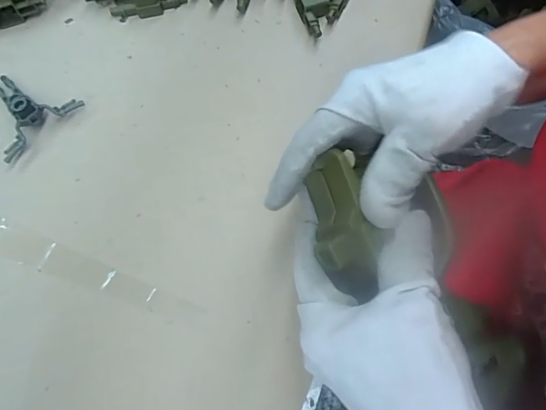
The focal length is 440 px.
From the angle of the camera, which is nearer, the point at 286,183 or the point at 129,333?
the point at 286,183

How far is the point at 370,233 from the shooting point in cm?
23.4

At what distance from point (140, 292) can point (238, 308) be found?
7.2 cm

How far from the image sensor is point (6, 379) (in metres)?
0.306

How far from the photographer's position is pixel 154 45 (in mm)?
392

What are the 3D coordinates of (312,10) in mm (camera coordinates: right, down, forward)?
(34, -170, 381)

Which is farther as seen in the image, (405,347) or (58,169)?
(58,169)

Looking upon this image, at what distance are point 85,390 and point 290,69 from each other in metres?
0.288

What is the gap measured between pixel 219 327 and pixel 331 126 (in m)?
0.164

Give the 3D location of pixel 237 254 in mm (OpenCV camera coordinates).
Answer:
(-26, 36, 326)

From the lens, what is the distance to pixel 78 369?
0.309 m

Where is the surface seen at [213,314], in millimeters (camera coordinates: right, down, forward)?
(-41, 77, 315)

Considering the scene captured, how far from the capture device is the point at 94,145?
362 mm

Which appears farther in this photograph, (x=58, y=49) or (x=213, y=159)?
(x=58, y=49)

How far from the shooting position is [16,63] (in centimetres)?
38.9

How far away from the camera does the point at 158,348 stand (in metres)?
0.311

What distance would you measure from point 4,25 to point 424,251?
408 mm

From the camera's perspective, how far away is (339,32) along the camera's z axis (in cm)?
38.9

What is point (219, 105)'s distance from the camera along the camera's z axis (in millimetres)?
370

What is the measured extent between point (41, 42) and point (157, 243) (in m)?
0.222

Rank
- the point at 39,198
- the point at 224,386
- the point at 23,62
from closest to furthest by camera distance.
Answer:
the point at 224,386, the point at 39,198, the point at 23,62

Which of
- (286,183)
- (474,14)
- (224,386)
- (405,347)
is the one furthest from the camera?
(474,14)

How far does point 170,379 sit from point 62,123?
0.723 ft
